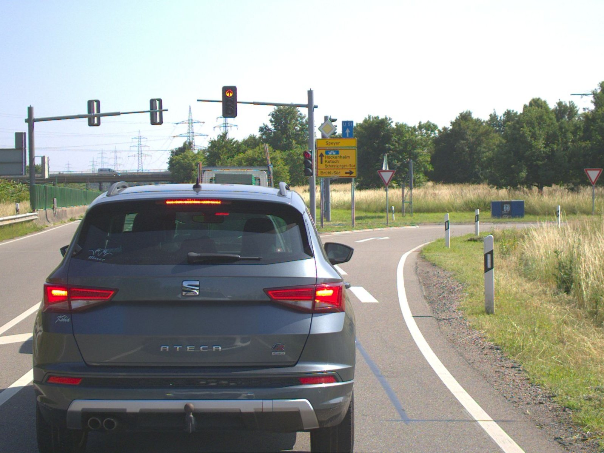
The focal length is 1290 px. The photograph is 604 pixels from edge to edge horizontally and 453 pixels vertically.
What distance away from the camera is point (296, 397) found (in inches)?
264

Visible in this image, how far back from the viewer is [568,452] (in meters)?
7.97

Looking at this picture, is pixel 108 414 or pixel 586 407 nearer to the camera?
pixel 108 414

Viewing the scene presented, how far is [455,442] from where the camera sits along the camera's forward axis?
8223mm

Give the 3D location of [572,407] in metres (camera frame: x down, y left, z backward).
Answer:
(1.33, -2.00, -9.59)

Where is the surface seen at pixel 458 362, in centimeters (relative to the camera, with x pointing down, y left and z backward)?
(129, -149, -1237)

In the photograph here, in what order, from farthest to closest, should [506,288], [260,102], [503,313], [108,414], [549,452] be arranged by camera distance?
[260,102], [506,288], [503,313], [549,452], [108,414]

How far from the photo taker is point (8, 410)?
363 inches

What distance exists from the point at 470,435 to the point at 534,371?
11.4ft

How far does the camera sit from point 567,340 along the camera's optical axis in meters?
14.0

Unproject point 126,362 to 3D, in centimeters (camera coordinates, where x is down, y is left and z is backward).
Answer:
(69, 89, -656)

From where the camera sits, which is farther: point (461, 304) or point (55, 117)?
point (55, 117)

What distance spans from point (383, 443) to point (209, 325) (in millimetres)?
1981

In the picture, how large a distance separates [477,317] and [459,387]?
647cm

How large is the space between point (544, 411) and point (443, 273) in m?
16.9

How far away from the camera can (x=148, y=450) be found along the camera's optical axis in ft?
24.0

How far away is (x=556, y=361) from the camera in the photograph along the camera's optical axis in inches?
485

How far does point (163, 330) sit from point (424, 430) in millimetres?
2614

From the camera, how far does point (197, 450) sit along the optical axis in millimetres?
7619

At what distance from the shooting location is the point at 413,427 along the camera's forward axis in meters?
8.74

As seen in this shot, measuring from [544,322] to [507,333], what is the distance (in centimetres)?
102

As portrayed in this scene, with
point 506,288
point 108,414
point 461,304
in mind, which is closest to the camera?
point 108,414

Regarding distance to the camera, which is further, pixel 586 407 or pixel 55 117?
pixel 55 117
